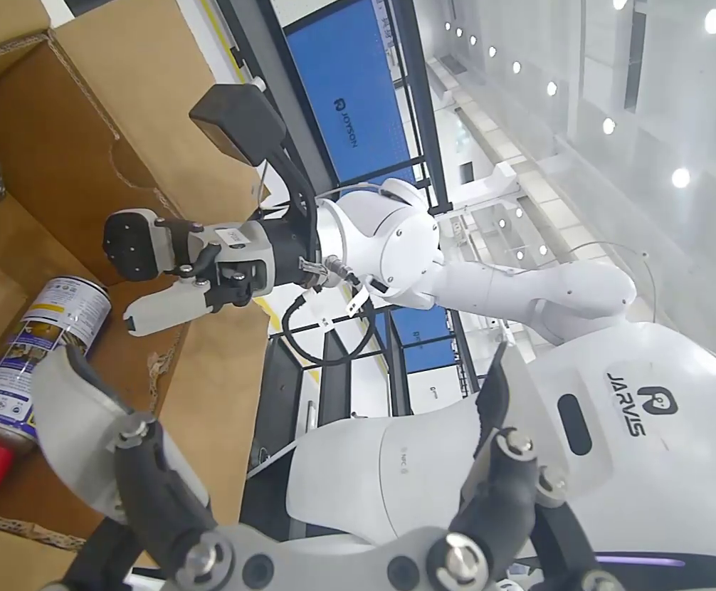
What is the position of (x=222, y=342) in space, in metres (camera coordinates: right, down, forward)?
(-0.145, 0.050, 0.353)

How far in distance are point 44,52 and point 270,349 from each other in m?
1.751

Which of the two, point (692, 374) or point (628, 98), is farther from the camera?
point (628, 98)

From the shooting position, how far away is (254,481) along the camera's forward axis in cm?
80.1

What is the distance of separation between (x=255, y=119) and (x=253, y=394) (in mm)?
284

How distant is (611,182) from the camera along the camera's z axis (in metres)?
4.641

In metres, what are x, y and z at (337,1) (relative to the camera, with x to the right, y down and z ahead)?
(-0.136, -1.982, 2.391)

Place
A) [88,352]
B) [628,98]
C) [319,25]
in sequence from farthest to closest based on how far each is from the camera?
1. [628,98]
2. [319,25]
3. [88,352]

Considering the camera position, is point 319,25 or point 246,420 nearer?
point 246,420

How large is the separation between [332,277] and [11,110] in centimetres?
31.9

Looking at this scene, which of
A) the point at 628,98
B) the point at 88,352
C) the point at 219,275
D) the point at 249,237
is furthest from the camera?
the point at 628,98

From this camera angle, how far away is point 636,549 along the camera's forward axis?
29.0cm

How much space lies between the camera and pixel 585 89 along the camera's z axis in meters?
4.403

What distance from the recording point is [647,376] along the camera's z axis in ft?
1.155

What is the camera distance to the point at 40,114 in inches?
10.86

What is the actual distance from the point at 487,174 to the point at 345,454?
20.153 ft

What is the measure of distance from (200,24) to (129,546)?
2985mm

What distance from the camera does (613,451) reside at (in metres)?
0.322

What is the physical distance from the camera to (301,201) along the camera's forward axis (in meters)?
0.272

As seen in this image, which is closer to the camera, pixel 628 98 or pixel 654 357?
pixel 654 357

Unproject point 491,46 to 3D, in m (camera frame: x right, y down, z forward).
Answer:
(2.026, -3.777, 5.508)

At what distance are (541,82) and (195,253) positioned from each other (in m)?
6.144

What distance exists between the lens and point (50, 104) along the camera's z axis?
270mm
